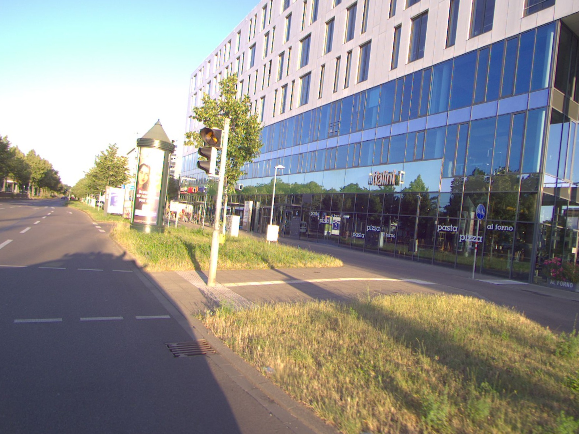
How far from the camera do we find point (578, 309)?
930 centimetres

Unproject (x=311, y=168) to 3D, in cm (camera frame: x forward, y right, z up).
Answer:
(2957, 184, 387)

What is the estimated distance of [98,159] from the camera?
124 feet

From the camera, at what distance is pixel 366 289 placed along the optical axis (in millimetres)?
8480

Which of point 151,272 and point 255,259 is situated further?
point 255,259

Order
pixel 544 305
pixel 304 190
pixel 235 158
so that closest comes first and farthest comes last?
pixel 544 305 < pixel 235 158 < pixel 304 190

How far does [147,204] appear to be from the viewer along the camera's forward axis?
55.8 ft

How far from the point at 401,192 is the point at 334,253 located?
5.24 meters

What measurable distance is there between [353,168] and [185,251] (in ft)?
52.0

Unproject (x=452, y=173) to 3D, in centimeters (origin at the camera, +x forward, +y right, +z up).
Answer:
(1786, 838, 217)

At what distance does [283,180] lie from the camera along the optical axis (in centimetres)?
3329

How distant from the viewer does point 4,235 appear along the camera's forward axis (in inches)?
529

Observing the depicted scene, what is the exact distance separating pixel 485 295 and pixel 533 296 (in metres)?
2.09

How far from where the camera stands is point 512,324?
6305mm

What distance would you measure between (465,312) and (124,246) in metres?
11.3

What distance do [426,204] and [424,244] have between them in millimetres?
5456

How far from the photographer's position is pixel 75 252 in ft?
36.6

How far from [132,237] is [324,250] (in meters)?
11.8

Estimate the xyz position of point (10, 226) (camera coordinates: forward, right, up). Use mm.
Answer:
(17098, -12635, -447)

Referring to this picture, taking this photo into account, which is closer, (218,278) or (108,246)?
(218,278)

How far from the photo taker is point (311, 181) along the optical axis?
29.1 meters

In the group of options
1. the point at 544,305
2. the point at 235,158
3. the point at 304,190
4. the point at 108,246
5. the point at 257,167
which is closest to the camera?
the point at 544,305

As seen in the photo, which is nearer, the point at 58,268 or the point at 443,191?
the point at 58,268
